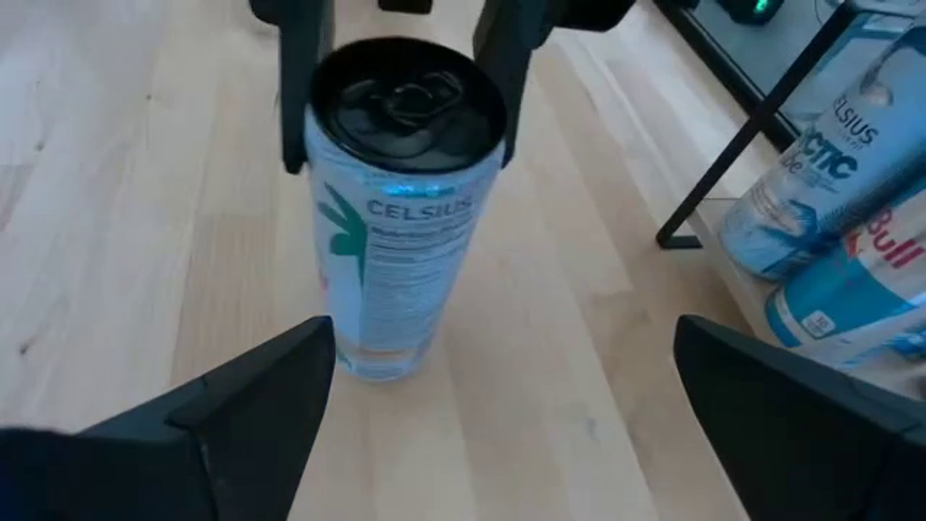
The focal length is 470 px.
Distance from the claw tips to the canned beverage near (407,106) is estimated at 7 centimeters.
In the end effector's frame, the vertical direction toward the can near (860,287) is down.
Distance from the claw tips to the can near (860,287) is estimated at 22 centimeters.
